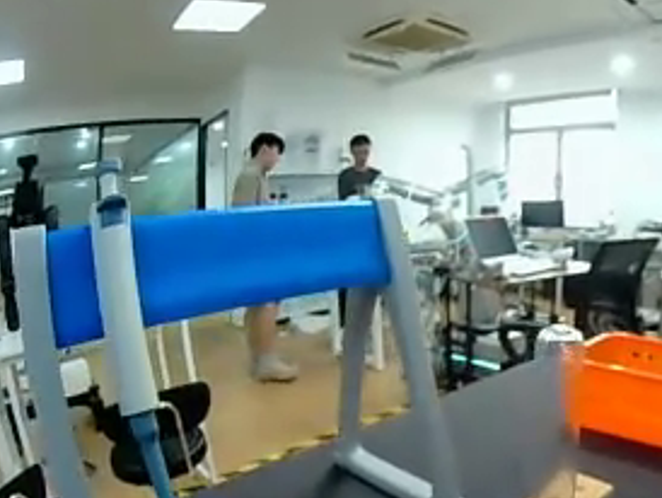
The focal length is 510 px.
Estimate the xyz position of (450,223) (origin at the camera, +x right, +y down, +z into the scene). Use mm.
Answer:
(686, -149, 2932)

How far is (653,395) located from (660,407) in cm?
1.6

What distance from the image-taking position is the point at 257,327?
3503mm

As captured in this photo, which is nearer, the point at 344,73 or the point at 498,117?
the point at 344,73

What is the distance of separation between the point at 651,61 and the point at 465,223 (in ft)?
10.478

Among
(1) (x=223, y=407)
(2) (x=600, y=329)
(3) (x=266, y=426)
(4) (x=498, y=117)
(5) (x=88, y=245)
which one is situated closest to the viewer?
(5) (x=88, y=245)

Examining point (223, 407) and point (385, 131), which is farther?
point (385, 131)

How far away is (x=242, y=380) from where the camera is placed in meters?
3.394

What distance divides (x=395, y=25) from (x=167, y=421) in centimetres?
366.7

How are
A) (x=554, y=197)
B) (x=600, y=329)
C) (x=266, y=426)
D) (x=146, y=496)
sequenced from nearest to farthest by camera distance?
(x=600, y=329)
(x=146, y=496)
(x=266, y=426)
(x=554, y=197)

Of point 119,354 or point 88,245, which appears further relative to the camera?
point 88,245

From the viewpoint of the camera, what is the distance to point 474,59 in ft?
14.975

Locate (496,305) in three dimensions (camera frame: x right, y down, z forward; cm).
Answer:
(105.4, 35.9, 313.9)

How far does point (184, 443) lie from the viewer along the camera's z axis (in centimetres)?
125.5

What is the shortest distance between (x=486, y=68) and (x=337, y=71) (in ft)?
5.095

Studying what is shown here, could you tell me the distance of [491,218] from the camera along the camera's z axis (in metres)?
2.500

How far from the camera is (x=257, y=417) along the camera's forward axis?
8.996ft

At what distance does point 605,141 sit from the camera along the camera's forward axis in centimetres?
520.2

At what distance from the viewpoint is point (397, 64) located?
4903 mm

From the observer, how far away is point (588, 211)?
17.775 ft

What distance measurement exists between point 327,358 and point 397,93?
342.0 centimetres

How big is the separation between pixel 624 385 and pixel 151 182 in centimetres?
591.4

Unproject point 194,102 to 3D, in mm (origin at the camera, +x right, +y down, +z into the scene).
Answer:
(-1711, -1731, 5803)
